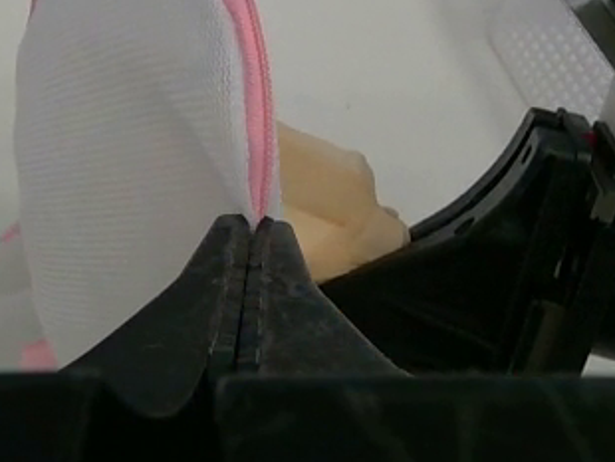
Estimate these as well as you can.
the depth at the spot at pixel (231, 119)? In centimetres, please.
~13.9 centimetres
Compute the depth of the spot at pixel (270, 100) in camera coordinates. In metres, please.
~0.140 metres
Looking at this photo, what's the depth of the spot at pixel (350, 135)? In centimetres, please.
~56.2 centimetres
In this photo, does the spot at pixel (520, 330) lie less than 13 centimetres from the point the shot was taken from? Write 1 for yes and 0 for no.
0
